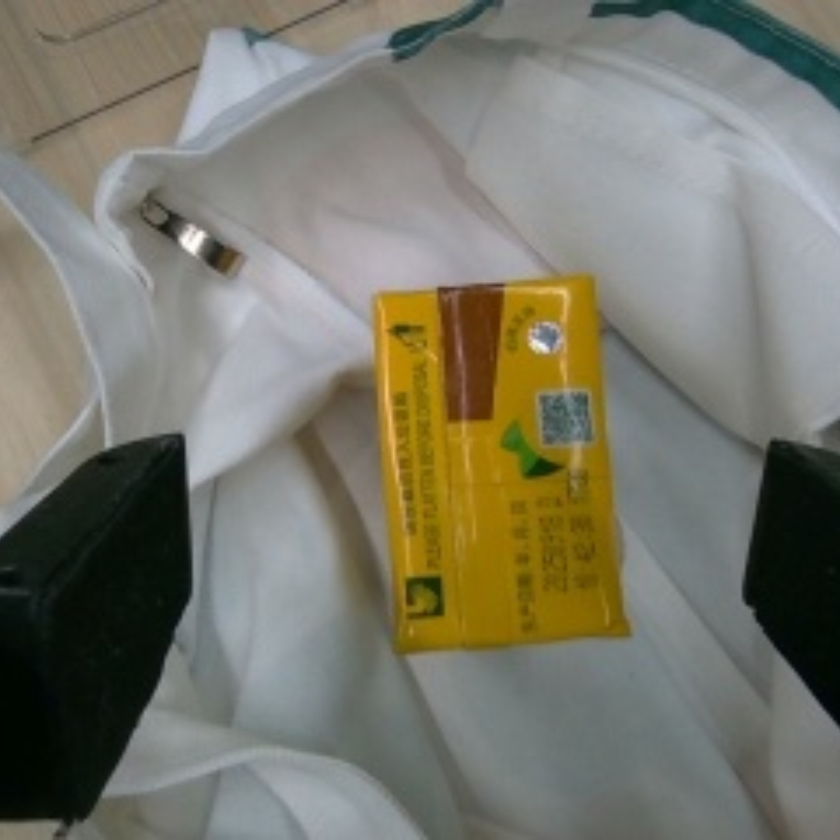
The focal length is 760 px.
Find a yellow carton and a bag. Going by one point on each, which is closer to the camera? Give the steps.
Yellow carton: at (484, 348), depth ~ 13.3 cm
Bag: at (638, 145), depth ~ 21.7 cm
Comparison: 13.3 < 21.7
Closer: yellow carton
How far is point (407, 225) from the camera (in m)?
0.233
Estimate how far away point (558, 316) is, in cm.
13.4
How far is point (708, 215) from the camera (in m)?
0.219
